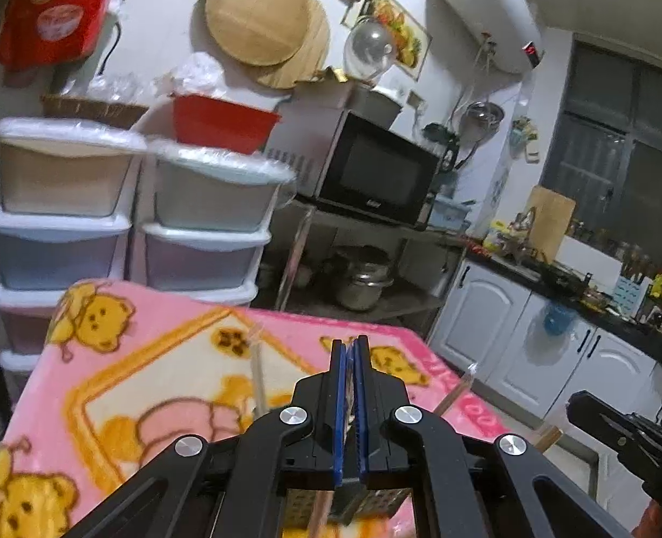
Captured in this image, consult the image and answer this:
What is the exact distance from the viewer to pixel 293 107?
3.180 ft

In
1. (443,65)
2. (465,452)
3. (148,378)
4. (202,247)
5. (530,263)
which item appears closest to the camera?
(465,452)

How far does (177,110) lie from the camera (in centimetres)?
65.0

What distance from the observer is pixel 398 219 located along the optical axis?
41.00 inches

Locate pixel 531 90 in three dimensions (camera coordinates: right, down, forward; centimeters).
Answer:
(141.6, -128.6, 180.6)

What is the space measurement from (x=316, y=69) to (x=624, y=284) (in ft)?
6.88

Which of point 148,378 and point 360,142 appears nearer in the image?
point 148,378

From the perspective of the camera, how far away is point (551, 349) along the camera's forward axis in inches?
54.77

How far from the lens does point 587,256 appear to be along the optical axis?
5.457 ft

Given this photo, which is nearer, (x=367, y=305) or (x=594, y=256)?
(x=367, y=305)

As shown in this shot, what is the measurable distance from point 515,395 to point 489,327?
422 millimetres

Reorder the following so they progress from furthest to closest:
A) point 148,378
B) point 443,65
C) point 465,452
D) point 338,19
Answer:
point 443,65 → point 338,19 → point 148,378 → point 465,452

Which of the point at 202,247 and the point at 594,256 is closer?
the point at 202,247

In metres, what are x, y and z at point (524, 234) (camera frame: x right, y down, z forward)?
(1.204, -0.220, 1.826)

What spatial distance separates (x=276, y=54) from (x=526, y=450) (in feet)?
3.73

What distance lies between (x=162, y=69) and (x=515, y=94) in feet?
6.60

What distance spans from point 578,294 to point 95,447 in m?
1.84

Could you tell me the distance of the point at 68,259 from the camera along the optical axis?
527mm

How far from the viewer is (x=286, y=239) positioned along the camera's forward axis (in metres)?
1.32

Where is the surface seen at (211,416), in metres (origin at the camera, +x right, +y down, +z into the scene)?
(-0.159, 0.194, 0.388)

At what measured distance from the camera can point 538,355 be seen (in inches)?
56.61

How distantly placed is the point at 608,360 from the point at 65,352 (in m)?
1.95

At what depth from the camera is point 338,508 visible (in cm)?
27.9
